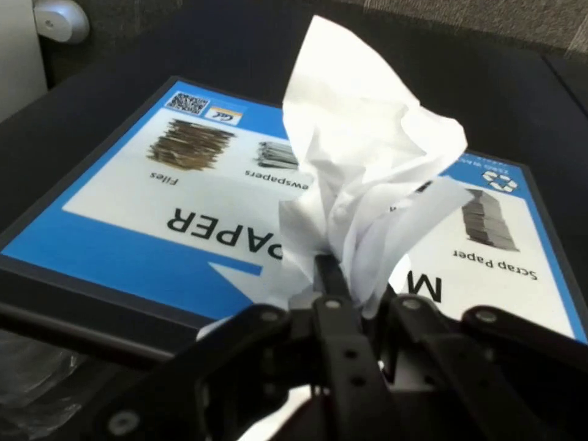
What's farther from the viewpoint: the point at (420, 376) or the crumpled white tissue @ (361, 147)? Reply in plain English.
The crumpled white tissue @ (361, 147) lies farther out.

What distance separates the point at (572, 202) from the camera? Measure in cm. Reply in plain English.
It's 33.0 cm away.

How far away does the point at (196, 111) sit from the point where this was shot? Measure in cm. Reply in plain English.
Roughly 33.4 cm from the viewpoint.

